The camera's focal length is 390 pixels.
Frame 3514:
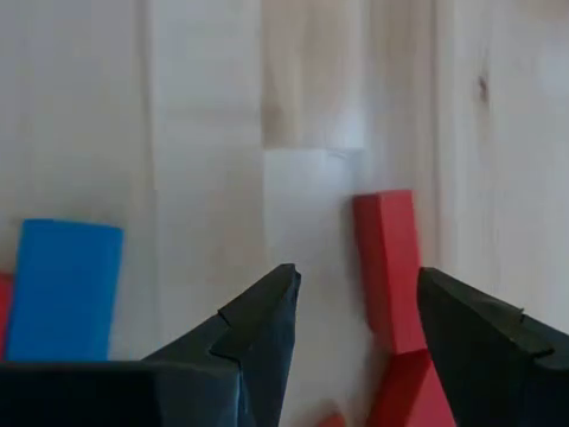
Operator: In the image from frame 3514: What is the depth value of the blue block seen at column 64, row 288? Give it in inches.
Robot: Seen from the camera, the blue block seen at column 64, row 288 lies at a depth of 5.7 inches.
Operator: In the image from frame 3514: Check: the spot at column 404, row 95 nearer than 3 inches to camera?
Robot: no
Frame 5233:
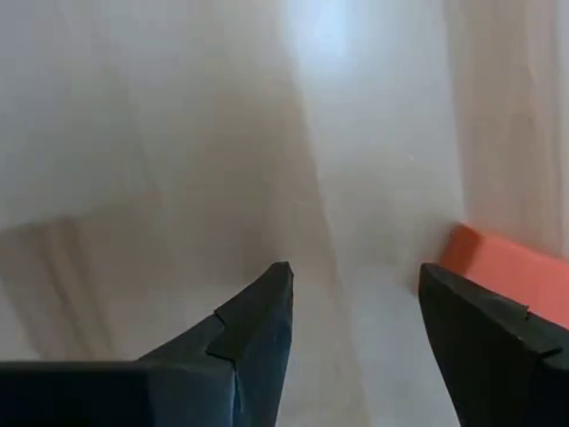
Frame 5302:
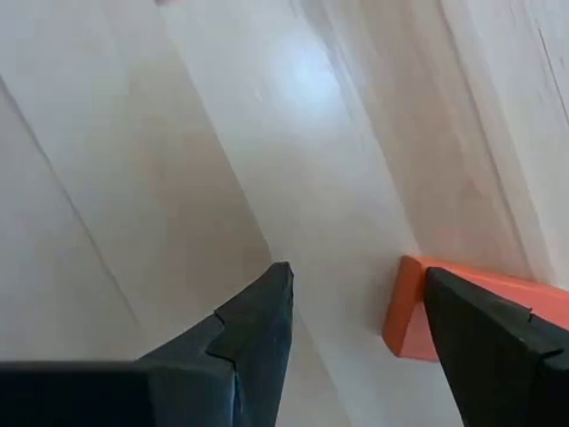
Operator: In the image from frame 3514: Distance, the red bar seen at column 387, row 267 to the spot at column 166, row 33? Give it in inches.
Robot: The 3D distance between the red bar seen at column 387, row 267 and the spot at column 166, row 33 comes to 5.0 inches.
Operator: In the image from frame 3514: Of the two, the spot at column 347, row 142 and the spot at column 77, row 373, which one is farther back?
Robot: Of the spot at column 347, row 142 and the spot at column 77, row 373, the more remote from the camera is the spot at column 347, row 142.
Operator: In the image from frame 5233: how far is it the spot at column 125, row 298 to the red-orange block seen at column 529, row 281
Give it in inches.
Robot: The direct distance between the spot at column 125, row 298 and the red-orange block seen at column 529, row 281 works out to 4.8 inches.
